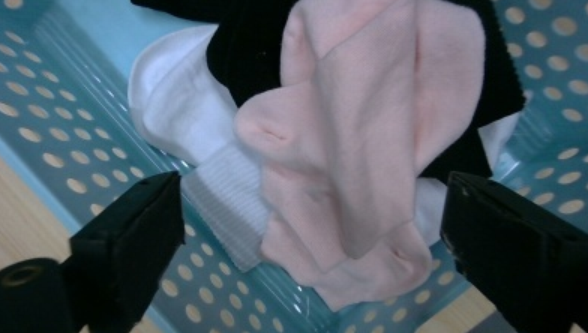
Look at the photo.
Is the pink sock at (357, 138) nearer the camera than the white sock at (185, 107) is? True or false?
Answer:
true
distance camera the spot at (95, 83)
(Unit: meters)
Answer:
0.203 m
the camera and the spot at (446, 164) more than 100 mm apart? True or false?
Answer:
true
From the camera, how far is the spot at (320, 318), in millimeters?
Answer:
207 mm
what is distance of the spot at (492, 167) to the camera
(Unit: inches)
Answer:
6.8 in
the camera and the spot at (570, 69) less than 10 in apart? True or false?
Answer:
true
